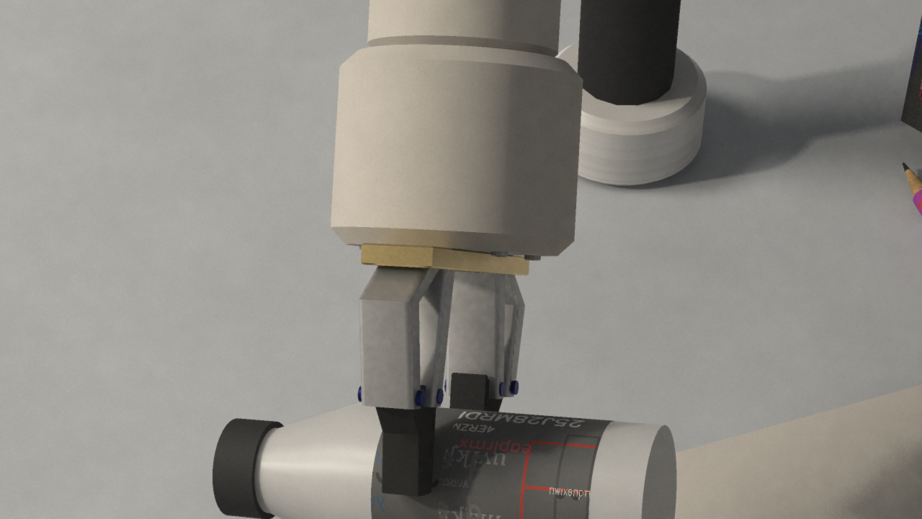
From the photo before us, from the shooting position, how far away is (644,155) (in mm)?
810

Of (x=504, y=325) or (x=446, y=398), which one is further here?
(x=446, y=398)

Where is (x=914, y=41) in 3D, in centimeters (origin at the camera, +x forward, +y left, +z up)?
(90.0, -21.0, 10.1)

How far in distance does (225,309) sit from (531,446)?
24.9 cm

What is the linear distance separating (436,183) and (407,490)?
0.284ft

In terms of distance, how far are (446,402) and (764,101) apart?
0.755 feet

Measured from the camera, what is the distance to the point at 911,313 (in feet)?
2.52

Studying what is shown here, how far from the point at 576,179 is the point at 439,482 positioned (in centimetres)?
9.8

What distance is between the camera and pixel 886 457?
71.3 cm

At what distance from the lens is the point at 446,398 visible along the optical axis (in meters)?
0.74

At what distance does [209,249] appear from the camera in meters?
0.80

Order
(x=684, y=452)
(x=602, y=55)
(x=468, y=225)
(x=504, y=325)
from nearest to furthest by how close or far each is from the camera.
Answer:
(x=468, y=225)
(x=504, y=325)
(x=684, y=452)
(x=602, y=55)

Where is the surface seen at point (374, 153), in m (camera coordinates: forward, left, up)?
(0.551, 0.025, 0.030)

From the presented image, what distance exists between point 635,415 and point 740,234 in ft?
0.37

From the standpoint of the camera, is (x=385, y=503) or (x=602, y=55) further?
(x=602, y=55)

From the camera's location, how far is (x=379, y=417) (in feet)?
1.78

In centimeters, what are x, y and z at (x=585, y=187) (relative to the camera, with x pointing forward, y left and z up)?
(82.5, -5.3, 3.0)

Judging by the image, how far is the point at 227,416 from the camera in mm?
729

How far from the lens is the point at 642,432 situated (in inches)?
21.66

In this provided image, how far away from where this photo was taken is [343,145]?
0.56 m

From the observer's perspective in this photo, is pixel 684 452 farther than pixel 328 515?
Yes

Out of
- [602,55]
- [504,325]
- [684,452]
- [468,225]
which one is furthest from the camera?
[602,55]

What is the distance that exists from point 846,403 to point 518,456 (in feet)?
0.74
